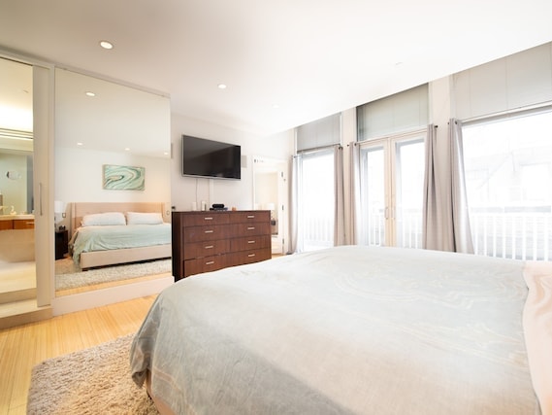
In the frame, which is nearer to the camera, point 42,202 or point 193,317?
point 193,317

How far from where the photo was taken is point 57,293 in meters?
2.48

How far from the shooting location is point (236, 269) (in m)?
1.35

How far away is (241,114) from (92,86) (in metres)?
1.94

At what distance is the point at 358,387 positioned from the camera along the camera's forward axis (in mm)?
521

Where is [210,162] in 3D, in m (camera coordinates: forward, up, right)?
(4.15, 0.77, -1.14)

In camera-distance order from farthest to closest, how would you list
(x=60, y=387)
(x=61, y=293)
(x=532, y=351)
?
1. (x=61, y=293)
2. (x=60, y=387)
3. (x=532, y=351)

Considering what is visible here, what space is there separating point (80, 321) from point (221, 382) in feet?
7.96

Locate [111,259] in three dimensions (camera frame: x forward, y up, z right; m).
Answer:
(2.95, -0.65, -2.04)

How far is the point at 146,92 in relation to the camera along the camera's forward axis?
9.95ft

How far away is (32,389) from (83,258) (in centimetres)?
159

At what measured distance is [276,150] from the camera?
5.29m

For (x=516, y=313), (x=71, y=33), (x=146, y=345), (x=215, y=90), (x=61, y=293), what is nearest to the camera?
(x=516, y=313)

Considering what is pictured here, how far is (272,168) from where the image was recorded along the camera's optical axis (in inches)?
247

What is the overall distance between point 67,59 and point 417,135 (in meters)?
4.46

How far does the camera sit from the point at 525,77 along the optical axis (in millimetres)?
2917

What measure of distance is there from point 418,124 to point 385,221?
1.55 m

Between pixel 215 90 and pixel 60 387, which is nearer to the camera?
pixel 60 387

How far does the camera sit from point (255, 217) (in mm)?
4126

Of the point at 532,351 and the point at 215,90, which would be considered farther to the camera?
the point at 215,90

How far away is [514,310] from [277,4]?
2.24m

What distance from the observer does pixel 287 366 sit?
0.62m

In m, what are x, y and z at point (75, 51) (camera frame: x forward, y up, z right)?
(2.26, 1.48, -1.91)
